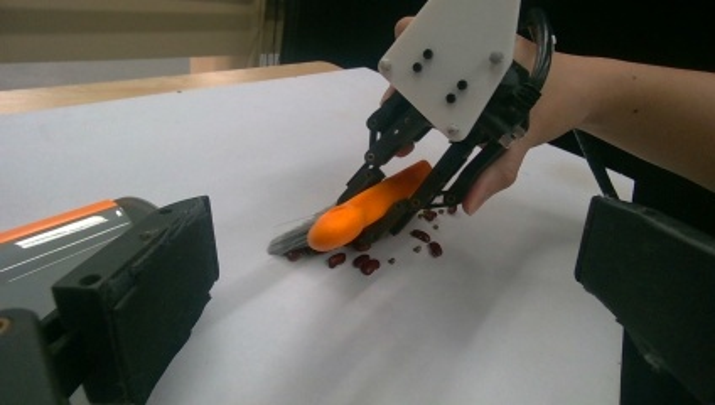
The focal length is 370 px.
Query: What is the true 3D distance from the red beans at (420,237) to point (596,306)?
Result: Roughly 14.4 centimetres.
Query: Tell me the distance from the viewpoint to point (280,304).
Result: Roughly 22.0 centimetres.
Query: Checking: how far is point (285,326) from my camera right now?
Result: Roughly 20.8 centimetres.
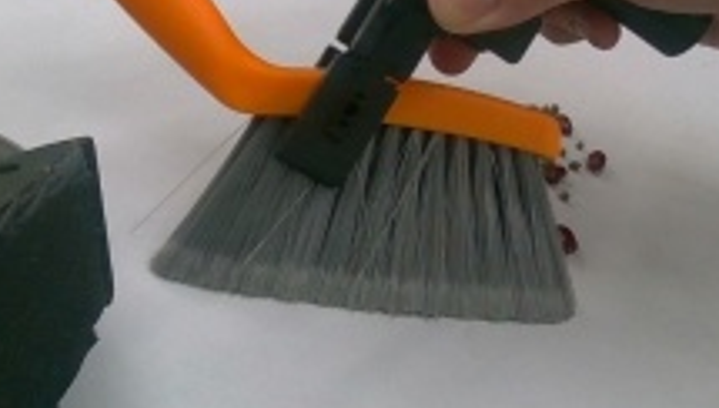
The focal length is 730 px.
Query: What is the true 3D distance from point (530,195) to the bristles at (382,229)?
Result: Roughly 5.5 centimetres.
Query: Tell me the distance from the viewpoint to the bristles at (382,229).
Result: Roughly 24.3 centimetres.
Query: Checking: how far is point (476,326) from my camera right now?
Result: Roughly 25.0 centimetres.
